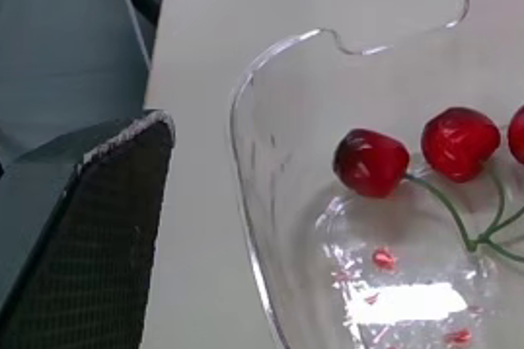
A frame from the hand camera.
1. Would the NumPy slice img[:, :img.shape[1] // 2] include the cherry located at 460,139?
no
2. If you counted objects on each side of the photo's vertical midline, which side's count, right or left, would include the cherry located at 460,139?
right
